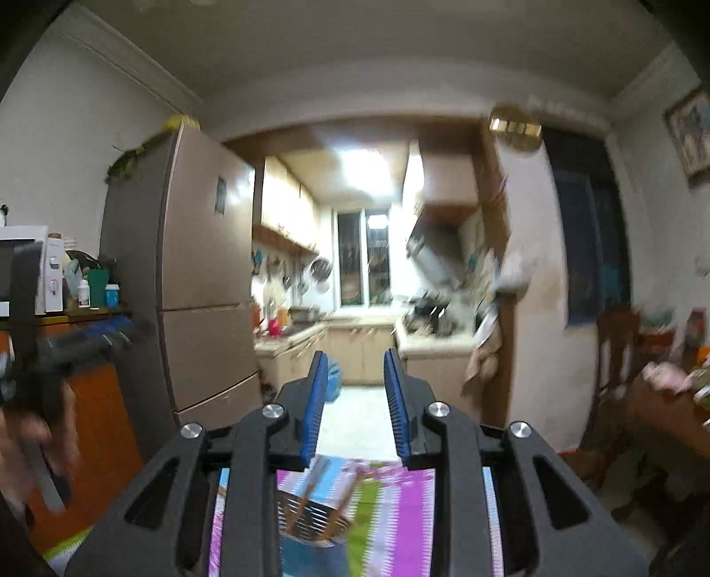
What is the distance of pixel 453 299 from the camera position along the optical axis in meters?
2.383

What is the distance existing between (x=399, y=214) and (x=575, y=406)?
303.5 centimetres

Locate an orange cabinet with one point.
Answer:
(102, 426)

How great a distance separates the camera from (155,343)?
736 mm

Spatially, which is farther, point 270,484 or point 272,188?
point 272,188

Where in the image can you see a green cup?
(97, 287)

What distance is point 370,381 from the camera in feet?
10.222

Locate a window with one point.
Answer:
[364, 257]

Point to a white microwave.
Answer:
(42, 266)

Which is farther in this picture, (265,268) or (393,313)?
(393,313)

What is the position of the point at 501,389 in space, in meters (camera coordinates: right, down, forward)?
(0.804, 0.527, 1.299)

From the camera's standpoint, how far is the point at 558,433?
1187 millimetres

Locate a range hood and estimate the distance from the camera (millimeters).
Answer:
(437, 257), 2211 millimeters

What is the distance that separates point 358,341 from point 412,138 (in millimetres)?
2234

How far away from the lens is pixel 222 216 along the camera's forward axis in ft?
3.366

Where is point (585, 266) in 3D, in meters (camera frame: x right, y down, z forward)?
(1.414, -0.174, 1.239)

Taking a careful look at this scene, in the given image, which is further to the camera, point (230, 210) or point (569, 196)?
point (569, 196)

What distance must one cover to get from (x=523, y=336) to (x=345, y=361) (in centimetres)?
223.3

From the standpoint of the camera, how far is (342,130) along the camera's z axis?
1406 mm

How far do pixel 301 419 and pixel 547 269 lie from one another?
1.542 metres

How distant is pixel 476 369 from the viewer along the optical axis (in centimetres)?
138.3

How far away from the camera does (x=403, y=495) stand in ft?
1.455
